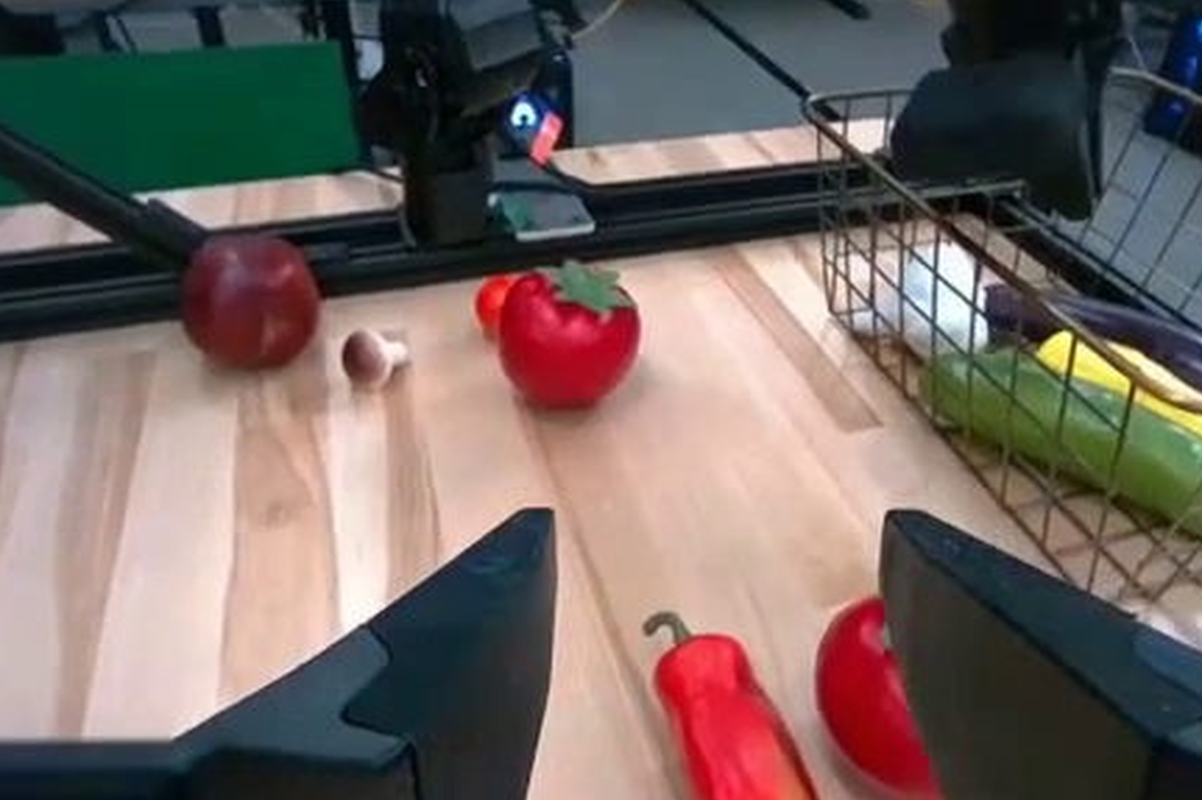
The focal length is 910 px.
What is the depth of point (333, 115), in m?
1.275
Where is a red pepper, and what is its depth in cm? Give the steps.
Pixel: (743, 762)
Opposite edges: (693, 784), (792, 747)
Span in the image = √((792 − 693)² + (784 − 747)²) = 106 px
True span ≈ 3.2 cm
Depth = focal length × true span ÷ span in the image = 910 × 3.2 ÷ 106 = 27.5 cm
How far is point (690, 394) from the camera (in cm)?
47.2
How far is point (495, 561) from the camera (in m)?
0.090
